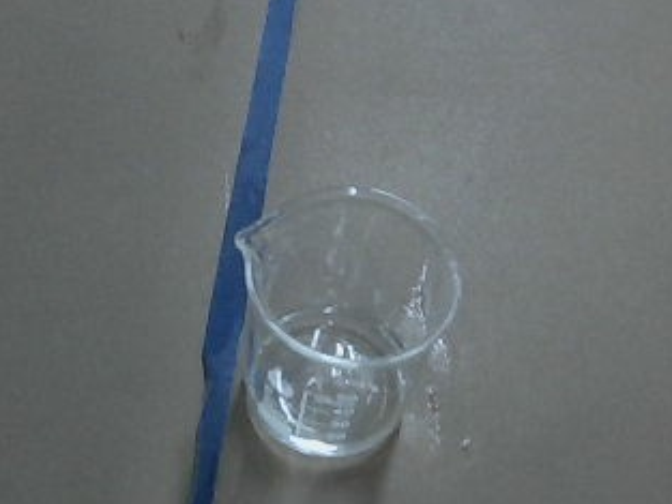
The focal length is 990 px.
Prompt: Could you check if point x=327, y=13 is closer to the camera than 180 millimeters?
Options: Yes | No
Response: No

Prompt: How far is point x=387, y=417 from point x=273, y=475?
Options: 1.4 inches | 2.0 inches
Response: 1.4 inches

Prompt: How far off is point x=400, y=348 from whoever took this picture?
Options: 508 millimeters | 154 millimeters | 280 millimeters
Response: 280 millimeters

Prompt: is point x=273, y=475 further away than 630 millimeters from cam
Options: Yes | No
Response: No

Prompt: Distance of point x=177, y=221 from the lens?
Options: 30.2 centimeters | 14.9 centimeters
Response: 30.2 centimeters

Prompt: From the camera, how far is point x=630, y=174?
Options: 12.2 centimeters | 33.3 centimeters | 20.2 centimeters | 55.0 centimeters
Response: 33.3 centimeters

